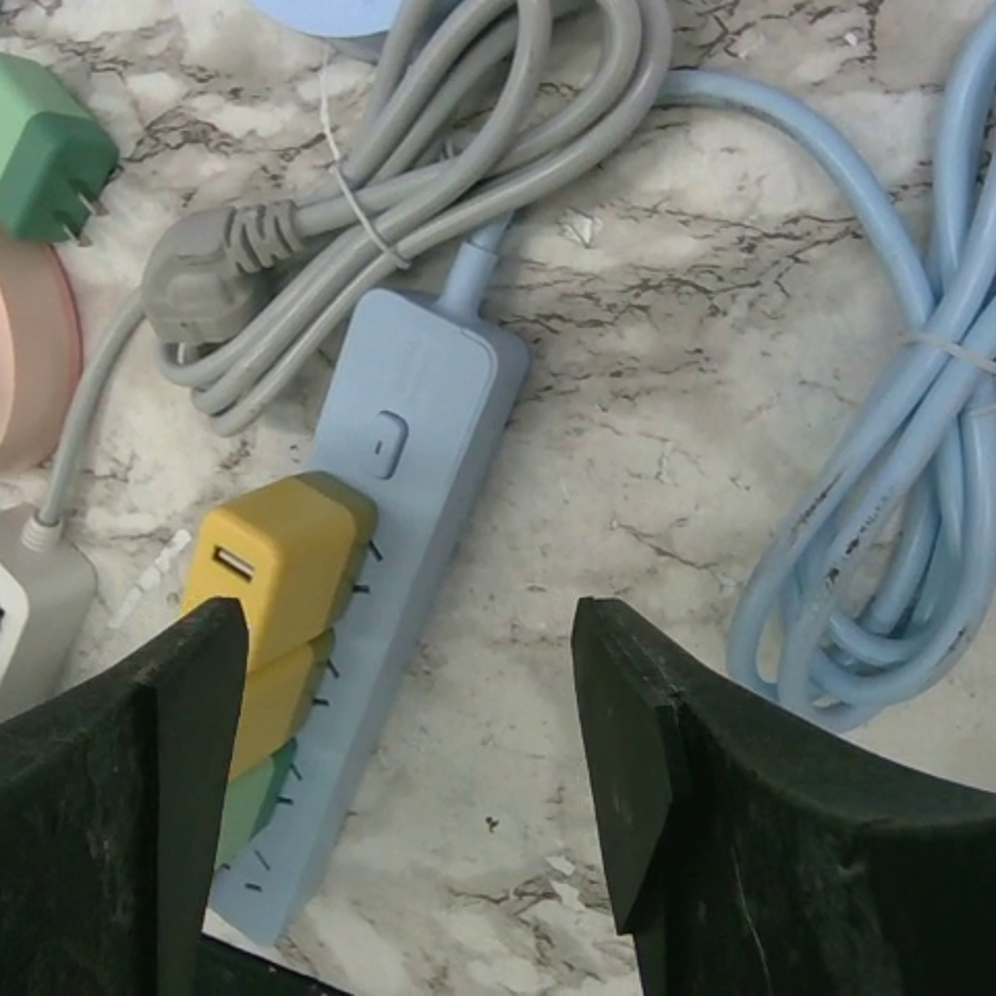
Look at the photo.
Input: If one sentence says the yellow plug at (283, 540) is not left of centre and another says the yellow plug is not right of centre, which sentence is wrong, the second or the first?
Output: the first
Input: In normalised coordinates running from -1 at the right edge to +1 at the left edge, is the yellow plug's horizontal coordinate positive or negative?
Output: positive
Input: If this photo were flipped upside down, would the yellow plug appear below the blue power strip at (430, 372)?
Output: no
